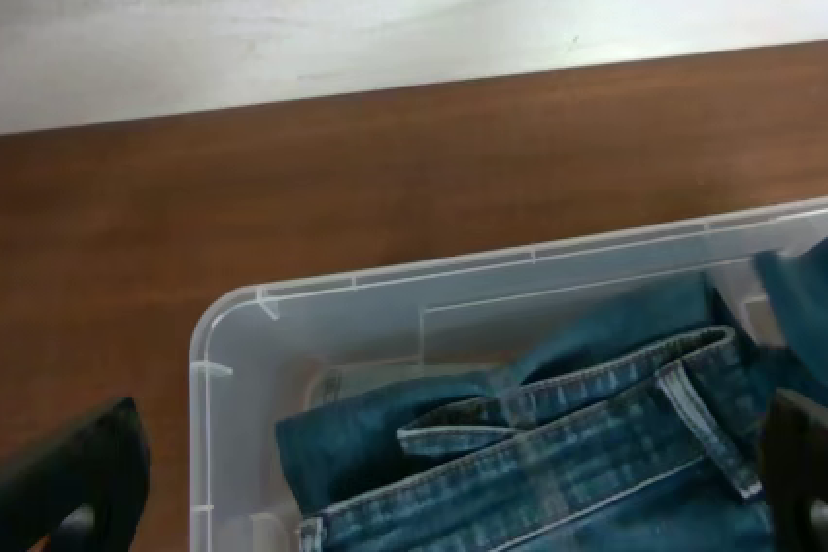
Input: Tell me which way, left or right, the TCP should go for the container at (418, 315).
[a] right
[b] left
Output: b
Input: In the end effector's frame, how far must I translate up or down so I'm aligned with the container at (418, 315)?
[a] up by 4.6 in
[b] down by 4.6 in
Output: b
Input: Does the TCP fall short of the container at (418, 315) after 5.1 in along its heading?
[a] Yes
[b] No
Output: a
